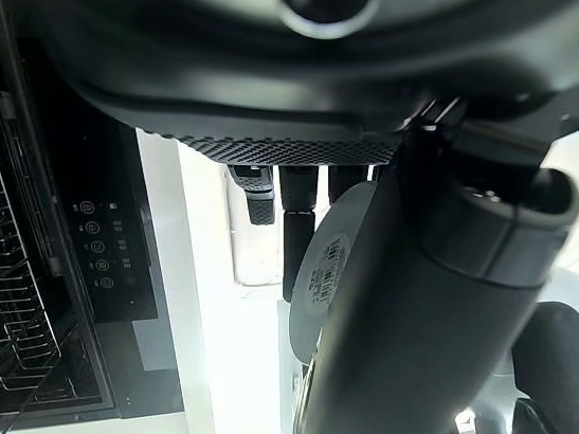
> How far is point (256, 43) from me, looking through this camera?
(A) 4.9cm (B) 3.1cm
A
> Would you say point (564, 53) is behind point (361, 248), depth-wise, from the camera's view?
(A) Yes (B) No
B
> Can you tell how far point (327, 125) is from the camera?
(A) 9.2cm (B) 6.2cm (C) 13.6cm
B
